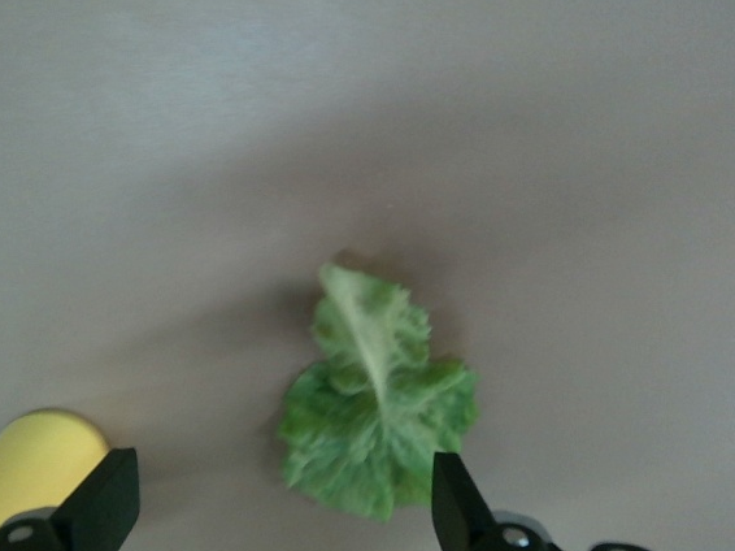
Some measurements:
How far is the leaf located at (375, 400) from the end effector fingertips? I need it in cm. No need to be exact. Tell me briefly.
Right now, the leaf located at (375, 400) is 12 centimeters from the gripper tips.
